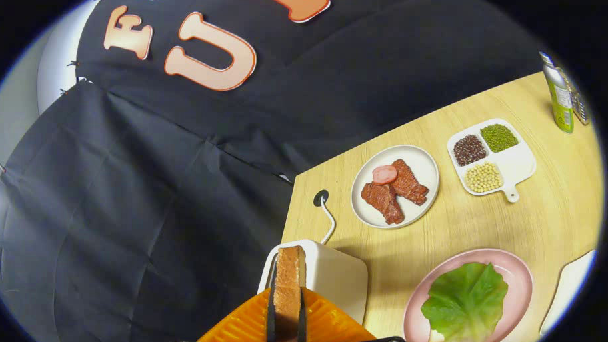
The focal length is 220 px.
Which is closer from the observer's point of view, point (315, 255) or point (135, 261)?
point (315, 255)

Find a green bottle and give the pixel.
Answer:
[559,95]

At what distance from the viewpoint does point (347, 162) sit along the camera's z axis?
614mm

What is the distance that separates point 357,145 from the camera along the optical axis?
0.771 meters

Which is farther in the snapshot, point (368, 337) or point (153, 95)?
point (153, 95)

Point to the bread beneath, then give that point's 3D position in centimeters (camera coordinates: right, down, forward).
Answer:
(436,337), at (18.7, 23.7, 16.2)

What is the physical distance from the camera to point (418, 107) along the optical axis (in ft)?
1.781

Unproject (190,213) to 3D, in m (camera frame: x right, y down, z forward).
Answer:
(-0.458, 0.183, 0.783)

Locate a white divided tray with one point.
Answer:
(521, 162)

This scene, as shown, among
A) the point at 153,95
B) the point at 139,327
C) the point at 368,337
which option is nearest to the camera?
the point at 368,337

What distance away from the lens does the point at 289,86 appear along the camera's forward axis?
620 mm

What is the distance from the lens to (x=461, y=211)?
11.45 inches

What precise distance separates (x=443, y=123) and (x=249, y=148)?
737 millimetres

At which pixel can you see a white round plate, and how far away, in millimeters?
(425, 166), 395 millimeters

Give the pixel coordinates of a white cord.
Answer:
(333, 221)

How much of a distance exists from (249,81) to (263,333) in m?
0.710

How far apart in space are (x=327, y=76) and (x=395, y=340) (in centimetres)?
63.0

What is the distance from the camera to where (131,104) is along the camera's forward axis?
74.7 cm

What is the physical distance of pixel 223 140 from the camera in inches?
35.13

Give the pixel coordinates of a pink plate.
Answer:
(511, 272)

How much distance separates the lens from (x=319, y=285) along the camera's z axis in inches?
9.13

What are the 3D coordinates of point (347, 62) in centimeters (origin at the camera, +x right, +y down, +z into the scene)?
(11.6, -33.0, 50.1)

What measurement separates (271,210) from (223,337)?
90.5 cm
